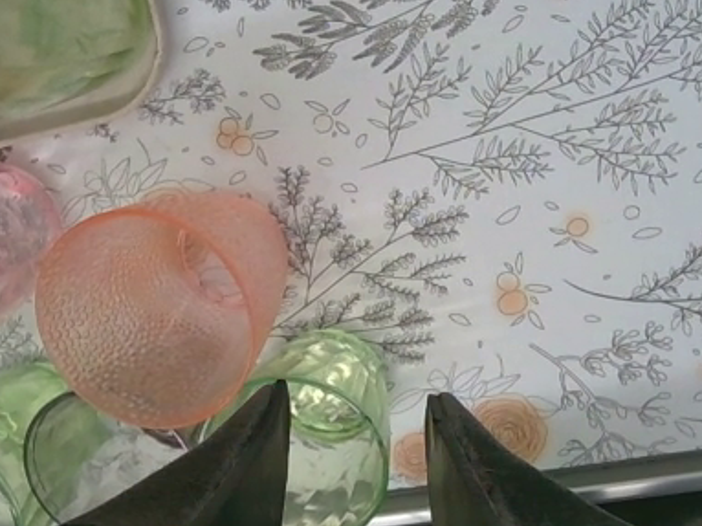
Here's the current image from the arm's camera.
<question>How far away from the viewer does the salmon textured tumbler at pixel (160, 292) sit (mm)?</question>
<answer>I'd say 311 mm.</answer>
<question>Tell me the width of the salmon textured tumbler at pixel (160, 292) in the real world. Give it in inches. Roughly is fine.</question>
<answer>About 3 in.</answer>
